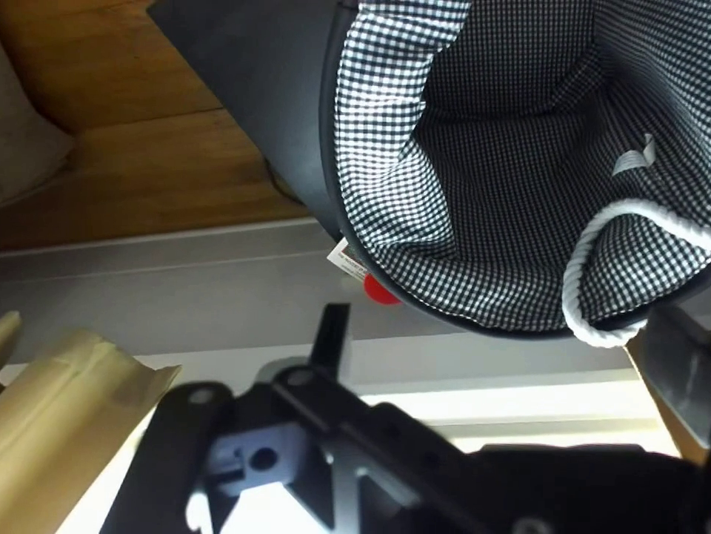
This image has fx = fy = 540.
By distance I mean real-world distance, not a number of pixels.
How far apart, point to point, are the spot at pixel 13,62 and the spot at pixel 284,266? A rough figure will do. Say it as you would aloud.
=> thirty-two inches
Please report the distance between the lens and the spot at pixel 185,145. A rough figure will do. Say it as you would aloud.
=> fifty-seven inches
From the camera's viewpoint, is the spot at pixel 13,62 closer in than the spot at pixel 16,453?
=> no
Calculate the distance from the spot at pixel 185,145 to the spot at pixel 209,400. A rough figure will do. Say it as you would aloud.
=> fifty-seven inches
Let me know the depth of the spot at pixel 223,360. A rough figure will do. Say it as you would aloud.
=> thirty-eight inches
